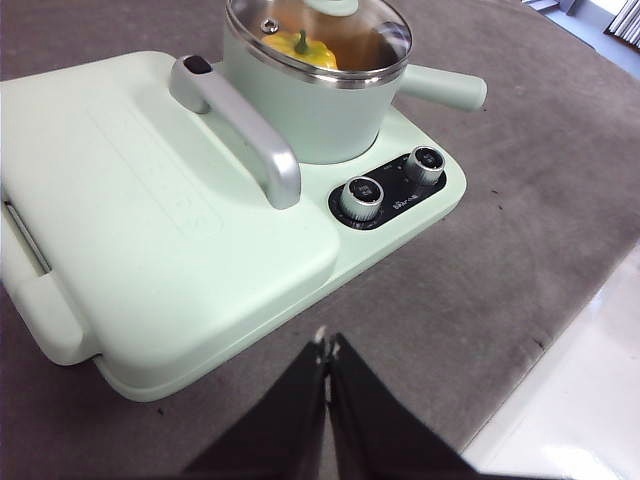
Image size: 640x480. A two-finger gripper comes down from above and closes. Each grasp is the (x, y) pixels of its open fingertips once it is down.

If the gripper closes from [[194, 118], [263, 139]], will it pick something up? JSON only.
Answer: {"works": false, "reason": "finger_hits_object"}

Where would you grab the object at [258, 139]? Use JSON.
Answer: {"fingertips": [[195, 157], [304, 149]]}

